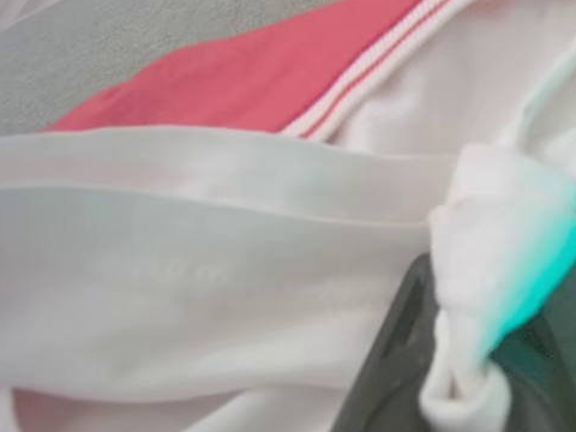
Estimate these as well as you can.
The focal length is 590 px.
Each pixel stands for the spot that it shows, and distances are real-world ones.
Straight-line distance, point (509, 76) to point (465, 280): 3.4 centimeters.
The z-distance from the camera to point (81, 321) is 10.5 centimeters.
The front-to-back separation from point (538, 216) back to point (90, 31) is 20.7 centimeters.
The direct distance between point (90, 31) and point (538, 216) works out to 24.6 centimeters.
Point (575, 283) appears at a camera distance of 8.6 centimeters.
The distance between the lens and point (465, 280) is 7.3 centimeters.
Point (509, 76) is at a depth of 8.6 centimeters.
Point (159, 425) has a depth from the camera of 10.4 centimeters.
